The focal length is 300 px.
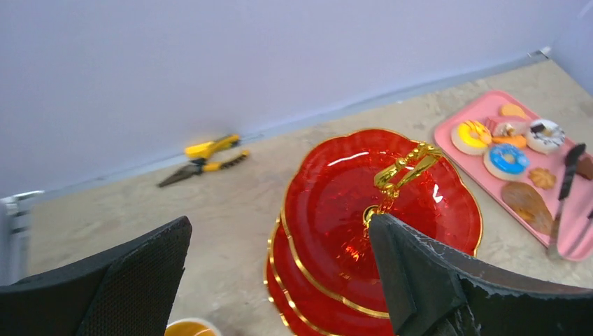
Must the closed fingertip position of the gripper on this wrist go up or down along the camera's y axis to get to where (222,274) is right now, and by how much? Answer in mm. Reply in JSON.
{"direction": "down", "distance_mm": 130}

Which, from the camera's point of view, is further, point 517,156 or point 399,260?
point 517,156

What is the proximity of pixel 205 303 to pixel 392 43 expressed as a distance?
1.720 ft

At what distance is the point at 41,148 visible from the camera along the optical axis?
44.5 cm

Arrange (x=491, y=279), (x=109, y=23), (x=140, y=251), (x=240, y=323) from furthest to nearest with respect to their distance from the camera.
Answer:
1. (x=240, y=323)
2. (x=109, y=23)
3. (x=140, y=251)
4. (x=491, y=279)

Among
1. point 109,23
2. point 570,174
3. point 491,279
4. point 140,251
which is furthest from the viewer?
point 570,174

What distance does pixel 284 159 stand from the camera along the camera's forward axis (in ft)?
1.79

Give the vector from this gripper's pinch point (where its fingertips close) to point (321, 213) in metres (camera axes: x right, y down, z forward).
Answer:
(0.024, 0.010, 0.098)

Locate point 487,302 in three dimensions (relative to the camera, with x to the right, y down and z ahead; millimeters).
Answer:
(40, 28, 64)

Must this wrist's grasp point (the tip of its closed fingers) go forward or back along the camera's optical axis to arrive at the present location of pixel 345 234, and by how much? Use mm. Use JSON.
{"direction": "forward", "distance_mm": 92}

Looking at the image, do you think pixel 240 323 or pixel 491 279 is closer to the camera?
pixel 491 279

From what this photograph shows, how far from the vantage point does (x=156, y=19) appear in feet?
1.18

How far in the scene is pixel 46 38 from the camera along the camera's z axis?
1.090 feet

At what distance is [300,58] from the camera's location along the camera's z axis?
1.597 feet

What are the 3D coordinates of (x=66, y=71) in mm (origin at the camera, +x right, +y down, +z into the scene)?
(-290, -123, 367)

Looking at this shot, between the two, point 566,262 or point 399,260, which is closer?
point 399,260

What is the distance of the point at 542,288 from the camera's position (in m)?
0.06

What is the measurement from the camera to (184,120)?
0.50 m

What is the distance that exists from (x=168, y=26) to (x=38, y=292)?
0.39 meters

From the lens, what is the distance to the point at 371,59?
544mm

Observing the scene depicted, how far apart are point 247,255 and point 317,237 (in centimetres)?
26.0

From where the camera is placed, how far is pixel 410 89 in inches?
25.33

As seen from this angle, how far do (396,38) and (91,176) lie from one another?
1.930 ft

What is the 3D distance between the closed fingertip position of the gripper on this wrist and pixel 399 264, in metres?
0.06

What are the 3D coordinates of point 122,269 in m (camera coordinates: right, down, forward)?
(-0.052, 0.028, 0.086)

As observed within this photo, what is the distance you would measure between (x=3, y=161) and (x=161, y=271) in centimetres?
51.0

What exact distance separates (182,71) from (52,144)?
22.8 cm
